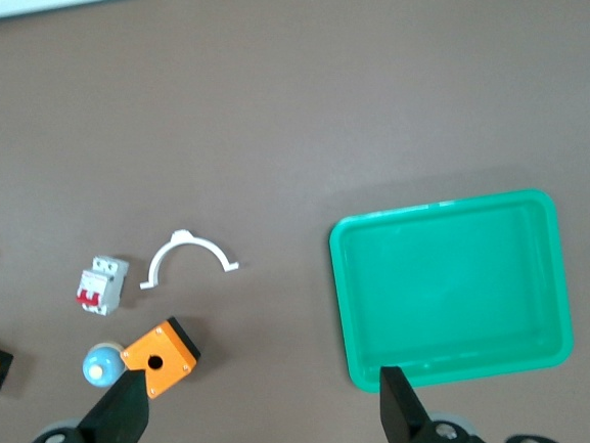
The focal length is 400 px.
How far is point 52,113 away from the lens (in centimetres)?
60.5

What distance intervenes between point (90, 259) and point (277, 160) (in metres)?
0.330

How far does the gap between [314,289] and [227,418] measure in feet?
0.813

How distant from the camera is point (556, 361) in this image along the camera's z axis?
58.2 cm

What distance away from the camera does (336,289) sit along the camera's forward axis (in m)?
0.581

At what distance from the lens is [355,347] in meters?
0.587

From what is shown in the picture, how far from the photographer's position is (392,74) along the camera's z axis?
60.1 centimetres

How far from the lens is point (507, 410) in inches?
23.89

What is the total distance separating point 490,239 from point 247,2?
51.4cm

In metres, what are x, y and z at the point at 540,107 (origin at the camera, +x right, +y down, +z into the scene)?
(0.370, -0.171, 0.600)

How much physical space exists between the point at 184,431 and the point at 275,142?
0.474m

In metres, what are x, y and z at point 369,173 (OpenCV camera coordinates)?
(0.113, -0.073, 0.603)

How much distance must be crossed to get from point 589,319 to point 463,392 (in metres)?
0.222

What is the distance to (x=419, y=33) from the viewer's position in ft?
1.967

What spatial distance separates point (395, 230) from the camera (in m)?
0.602

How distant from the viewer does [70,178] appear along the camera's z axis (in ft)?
1.991

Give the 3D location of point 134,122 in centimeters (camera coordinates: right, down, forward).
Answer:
(-24.6, -15.2, 60.5)

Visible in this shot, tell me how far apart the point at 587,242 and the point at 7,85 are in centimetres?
92.3
